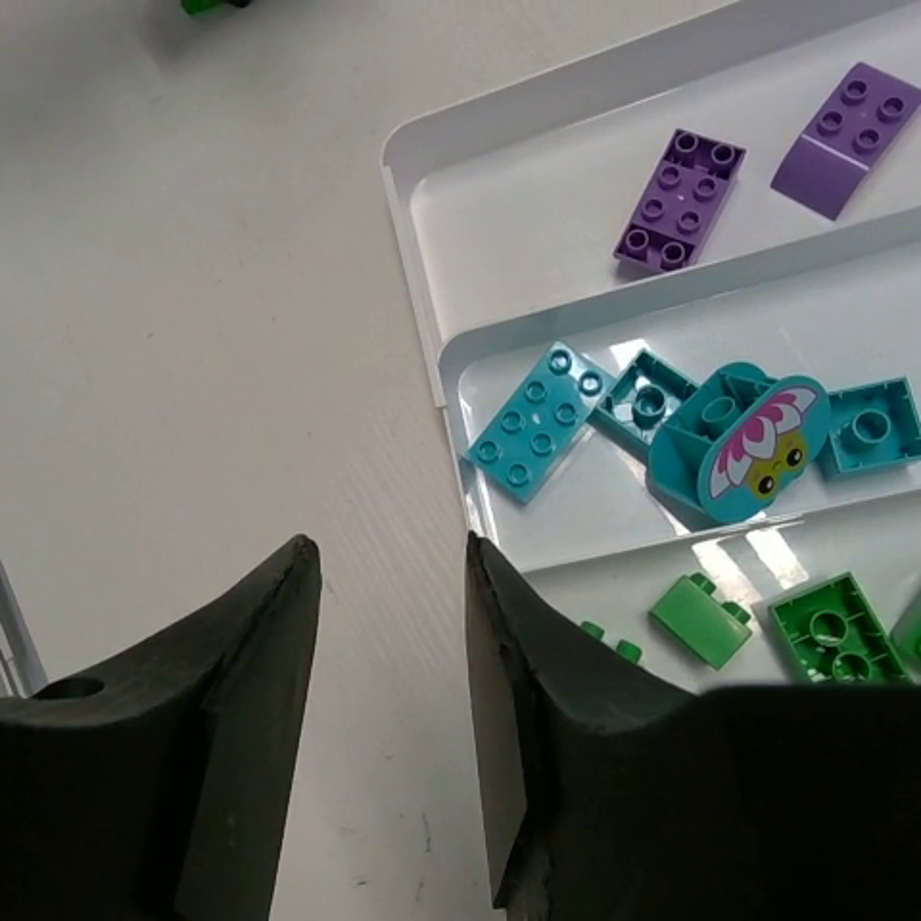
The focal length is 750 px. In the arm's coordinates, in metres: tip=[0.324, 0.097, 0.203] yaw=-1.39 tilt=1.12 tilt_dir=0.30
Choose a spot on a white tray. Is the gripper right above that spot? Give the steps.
White tray: pixel (513, 183)
Where the gripper would land: (509, 599)
Gap right in the image ≈ 0.006 m
Gap up in the image ≈ 0.198 m
Image right, in the arm's axes = (cos(yaw), sin(yaw)) = (cos(-1.39), sin(-1.39)) = (0.180, -0.984)
Image up, in the arm's axes = (-sin(yaw), cos(yaw)) = (0.984, 0.180)
Move = gap right · image right + gap up · image up = 0.006 · (0.180, -0.984) + 0.198 · (0.984, 0.180) = (0.196, 0.030) m
Goal = tip + move = (0.324, 0.097) + (0.196, 0.030) = (0.520, 0.127) m
Length of the move = √(0.196² + 0.030²) = 0.198 m
Lined up (within 0.02 m)? 0.198 ≥ 0.02, so no
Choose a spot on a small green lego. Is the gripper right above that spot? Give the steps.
Small green lego: pixel (705, 624)
Where the gripper would land: (509, 599)
Gap right in the image ≈ 0.076 m
Gap up in the image ≈ -0.011 m
Image right, in the arm's axes = (cos(yaw), sin(yaw)) = (cos(-1.39), sin(-1.39)) = (0.180, -0.984)
Image up, in the arm's axes = (-sin(yaw), cos(yaw)) = (0.984, 0.180)
Move = gap right · image right + gap up · image up = 0.076 · (0.180, -0.984) + (-0.011) · (0.984, 0.180) = (0.003, -0.077) m
Goal = tip + move = (0.324, 0.097) + (0.003, -0.077) = (0.327, 0.020) m
Length of the move = √(0.003² + (-0.077)²) = 0.077 m
Lined up (within 0.02 m)? 0.077 ≥ 0.02, so no
